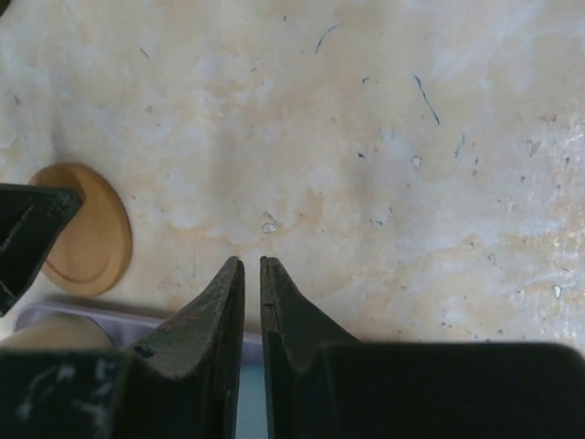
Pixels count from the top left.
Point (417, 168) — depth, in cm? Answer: roughly 21.3 cm
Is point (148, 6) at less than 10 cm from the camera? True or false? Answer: false
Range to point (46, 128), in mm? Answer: roughly 277 mm
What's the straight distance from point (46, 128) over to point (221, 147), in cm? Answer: roughly 12.6 cm
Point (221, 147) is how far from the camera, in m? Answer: roughly 0.242 m
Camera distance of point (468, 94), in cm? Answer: roughly 19.8 cm
